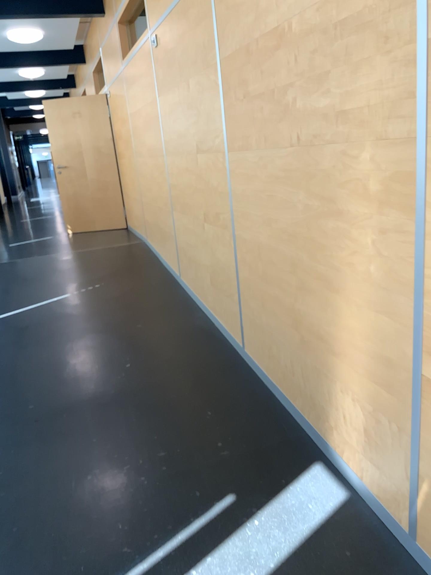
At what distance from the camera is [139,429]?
2586 millimetres

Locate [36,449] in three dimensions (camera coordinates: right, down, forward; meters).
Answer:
(-0.92, 0.87, 2.48)

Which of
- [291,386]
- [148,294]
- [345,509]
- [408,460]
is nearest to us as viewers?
[408,460]

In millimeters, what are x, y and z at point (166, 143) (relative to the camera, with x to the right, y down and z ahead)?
(-424, -1204, 4219)

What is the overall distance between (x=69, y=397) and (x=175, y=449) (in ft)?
2.83

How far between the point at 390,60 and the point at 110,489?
2.03 meters

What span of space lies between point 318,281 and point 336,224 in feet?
1.01

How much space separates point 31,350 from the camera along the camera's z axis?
3564 millimetres

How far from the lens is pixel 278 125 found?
2.18 metres

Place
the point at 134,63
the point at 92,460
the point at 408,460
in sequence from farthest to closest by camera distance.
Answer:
the point at 134,63 → the point at 92,460 → the point at 408,460

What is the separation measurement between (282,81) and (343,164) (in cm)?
55

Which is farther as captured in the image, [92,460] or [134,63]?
[134,63]

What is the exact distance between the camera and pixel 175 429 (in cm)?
257

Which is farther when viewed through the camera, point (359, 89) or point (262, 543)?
point (262, 543)

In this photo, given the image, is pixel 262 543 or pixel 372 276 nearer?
pixel 372 276

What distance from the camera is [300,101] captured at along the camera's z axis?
195 cm

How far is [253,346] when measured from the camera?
9.90 feet

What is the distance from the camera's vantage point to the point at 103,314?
4.11 m

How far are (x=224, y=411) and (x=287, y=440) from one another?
1.38 ft

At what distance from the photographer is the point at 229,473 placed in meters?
2.23

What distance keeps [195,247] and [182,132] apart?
896mm

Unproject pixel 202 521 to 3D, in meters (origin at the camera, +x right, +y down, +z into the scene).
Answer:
(-0.05, 0.98, 1.98)

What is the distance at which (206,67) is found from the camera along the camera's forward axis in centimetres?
295
